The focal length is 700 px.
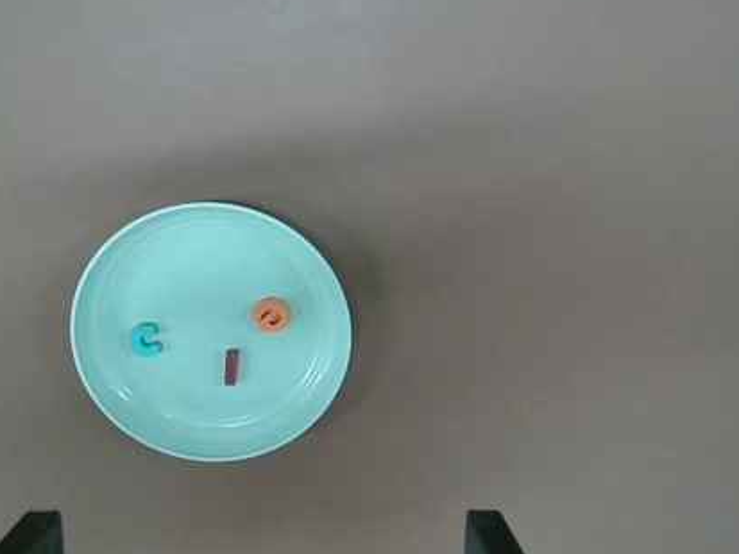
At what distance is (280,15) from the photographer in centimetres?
45.0

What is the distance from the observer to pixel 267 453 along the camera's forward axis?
0.54 meters

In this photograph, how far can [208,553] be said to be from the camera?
565mm

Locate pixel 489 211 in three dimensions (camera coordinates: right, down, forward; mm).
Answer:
(85, -47, 506)

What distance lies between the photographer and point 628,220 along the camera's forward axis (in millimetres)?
519

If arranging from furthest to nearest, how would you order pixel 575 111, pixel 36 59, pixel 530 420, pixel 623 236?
pixel 530 420 > pixel 623 236 > pixel 575 111 > pixel 36 59

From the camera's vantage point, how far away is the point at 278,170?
48.0cm

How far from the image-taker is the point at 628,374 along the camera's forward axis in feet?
1.83

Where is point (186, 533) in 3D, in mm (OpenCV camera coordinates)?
(-150, 210, 557)

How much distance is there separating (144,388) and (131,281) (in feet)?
0.28

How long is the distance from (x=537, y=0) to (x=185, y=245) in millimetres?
291

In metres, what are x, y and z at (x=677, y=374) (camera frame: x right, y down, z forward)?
(0.238, 0.076, 0.562)

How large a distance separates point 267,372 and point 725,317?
1.153 ft

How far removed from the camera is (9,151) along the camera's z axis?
454mm

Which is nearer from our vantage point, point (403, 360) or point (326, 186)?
point (326, 186)

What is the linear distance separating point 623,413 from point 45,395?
1.477 ft

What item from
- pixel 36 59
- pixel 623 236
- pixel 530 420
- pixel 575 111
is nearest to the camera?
pixel 36 59

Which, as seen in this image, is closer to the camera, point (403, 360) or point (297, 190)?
point (297, 190)

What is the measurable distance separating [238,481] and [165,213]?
228mm

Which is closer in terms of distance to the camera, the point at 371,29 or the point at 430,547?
the point at 371,29

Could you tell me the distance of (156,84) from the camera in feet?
1.49

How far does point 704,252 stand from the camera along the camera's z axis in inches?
21.00

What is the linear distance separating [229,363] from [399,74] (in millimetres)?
241
